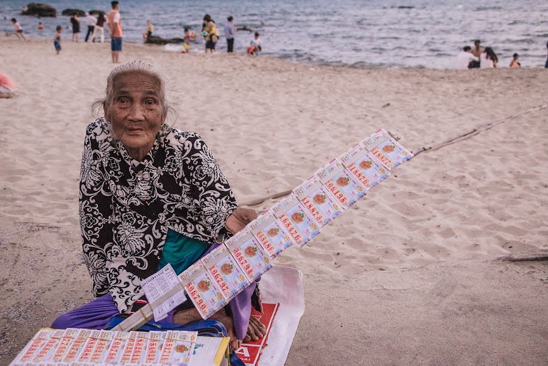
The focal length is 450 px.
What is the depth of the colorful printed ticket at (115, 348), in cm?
166.0
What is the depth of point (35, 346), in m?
1.662
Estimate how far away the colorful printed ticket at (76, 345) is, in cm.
167.2
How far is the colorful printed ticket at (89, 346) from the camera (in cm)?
166.5
